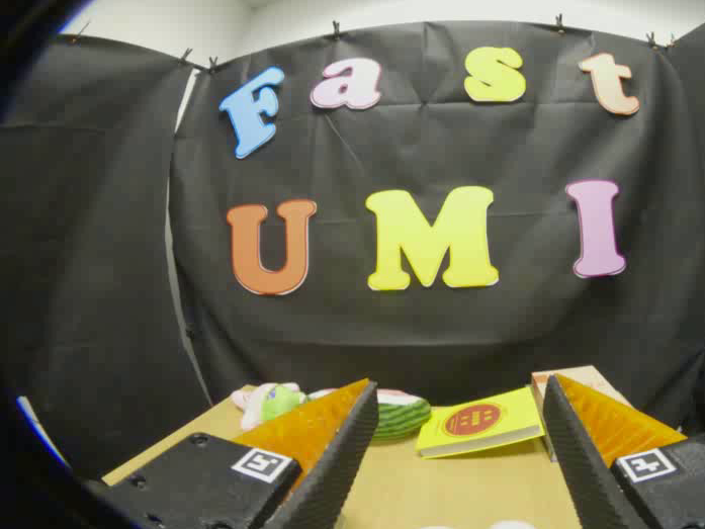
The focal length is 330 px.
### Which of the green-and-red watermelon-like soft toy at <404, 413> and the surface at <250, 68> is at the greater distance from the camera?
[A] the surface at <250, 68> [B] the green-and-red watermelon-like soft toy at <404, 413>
A

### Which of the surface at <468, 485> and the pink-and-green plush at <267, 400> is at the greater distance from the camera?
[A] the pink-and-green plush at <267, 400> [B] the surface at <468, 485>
A

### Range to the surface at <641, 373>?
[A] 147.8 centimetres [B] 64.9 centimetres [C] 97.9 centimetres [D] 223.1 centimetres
B

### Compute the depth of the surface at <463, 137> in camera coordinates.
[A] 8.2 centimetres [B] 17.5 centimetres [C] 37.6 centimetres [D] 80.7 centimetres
D

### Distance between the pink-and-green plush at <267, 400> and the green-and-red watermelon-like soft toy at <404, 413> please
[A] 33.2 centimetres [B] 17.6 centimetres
A

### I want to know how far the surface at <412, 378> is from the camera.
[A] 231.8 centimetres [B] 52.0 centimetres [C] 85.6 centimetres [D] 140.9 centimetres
C

